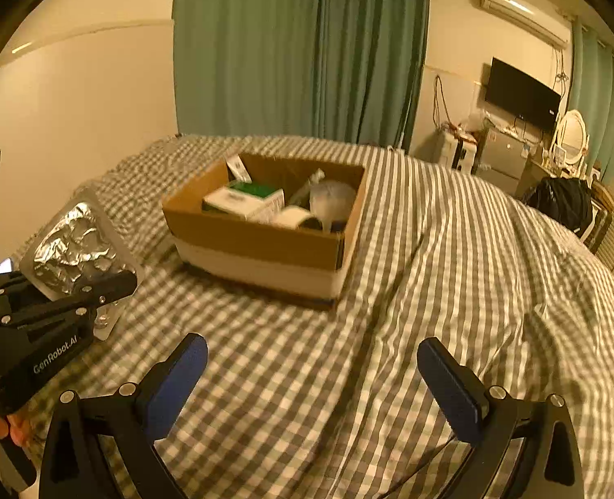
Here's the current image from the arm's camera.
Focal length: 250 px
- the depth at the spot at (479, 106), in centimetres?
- ~148.8 centimetres
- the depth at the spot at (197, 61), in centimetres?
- ~77.0 centimetres
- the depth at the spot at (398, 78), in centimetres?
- ~172.4 centimetres
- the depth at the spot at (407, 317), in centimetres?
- ~26.2 centimetres
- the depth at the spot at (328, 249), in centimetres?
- ~22.9 centimetres
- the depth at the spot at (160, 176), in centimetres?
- ~51.9 centimetres
